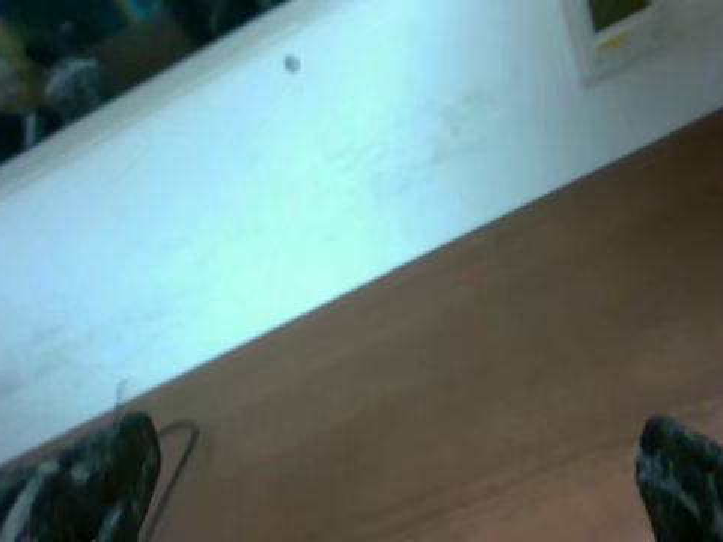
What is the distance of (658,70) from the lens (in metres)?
0.657

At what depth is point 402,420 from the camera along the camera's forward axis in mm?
526

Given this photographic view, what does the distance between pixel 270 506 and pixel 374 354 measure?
0.687 ft

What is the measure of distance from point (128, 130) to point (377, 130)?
31.7 centimetres

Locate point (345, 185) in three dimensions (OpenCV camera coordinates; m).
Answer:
(-0.021, -0.122, 0.704)

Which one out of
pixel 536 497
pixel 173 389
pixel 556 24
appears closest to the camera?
pixel 536 497

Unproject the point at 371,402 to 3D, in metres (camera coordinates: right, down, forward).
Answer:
(0.013, 0.153, 0.567)

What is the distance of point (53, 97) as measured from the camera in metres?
0.617

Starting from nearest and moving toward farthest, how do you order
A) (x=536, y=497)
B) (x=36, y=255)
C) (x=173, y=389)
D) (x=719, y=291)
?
(x=536, y=497) < (x=719, y=291) < (x=36, y=255) < (x=173, y=389)

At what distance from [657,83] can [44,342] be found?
99.6 centimetres

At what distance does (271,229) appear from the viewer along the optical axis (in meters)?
0.728

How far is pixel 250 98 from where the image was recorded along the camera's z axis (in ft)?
2.072

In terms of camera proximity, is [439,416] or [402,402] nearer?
[439,416]

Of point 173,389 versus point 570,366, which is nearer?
point 570,366

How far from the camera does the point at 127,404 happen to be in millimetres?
834

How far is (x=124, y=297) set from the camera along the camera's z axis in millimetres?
761

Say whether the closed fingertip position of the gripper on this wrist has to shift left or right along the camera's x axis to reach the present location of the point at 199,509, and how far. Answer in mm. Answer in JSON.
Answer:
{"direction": "left", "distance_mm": 191}

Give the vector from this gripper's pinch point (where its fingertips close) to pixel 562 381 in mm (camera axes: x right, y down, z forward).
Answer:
(190, 74, 369)

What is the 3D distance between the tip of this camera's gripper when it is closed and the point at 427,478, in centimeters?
40.3

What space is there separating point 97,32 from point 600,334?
65.8cm

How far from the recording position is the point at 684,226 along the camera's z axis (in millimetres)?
534

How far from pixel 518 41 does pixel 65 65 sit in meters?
0.560

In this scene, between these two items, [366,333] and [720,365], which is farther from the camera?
[366,333]

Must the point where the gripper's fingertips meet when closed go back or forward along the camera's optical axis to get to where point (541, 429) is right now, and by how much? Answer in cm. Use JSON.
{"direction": "forward", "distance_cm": 34.2}

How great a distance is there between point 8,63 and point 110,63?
0.113 m

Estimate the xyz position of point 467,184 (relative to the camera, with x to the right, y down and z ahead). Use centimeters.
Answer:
(16.0, -12.9, 72.0)

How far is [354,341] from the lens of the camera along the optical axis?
2.186 feet
